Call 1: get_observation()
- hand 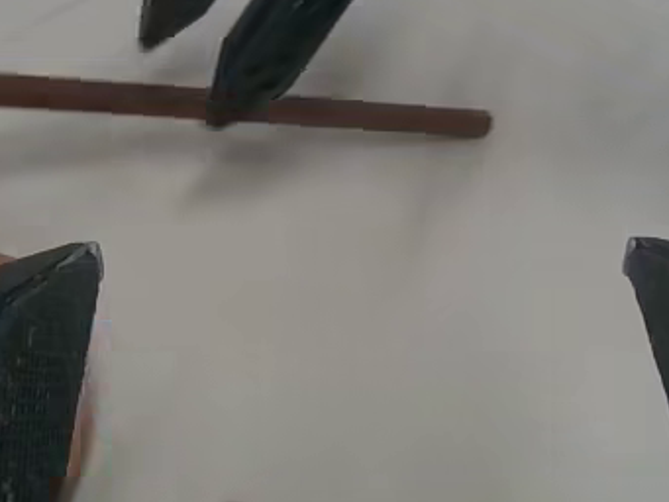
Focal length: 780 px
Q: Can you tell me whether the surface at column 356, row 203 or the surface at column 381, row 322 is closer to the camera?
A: Going with the surface at column 381, row 322.
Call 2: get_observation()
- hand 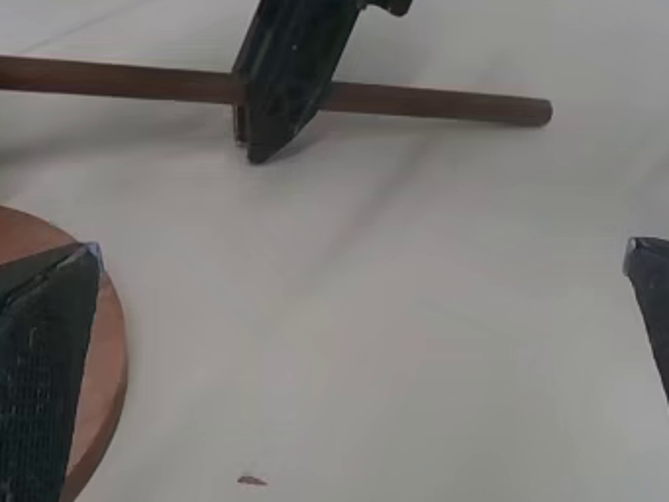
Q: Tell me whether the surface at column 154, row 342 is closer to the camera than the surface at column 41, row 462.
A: no
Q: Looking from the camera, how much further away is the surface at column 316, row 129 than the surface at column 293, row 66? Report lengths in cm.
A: 5.0 cm.
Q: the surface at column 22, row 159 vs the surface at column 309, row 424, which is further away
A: The surface at column 22, row 159 is the farther one.
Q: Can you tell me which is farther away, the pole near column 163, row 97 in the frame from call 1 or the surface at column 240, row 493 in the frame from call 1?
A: The pole near column 163, row 97 in the frame from call 1 is farther.
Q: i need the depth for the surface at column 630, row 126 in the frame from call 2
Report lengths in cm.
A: It's roughly 34.5 cm from the lens.
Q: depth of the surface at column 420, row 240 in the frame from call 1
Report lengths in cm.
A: That's 27.6 cm.
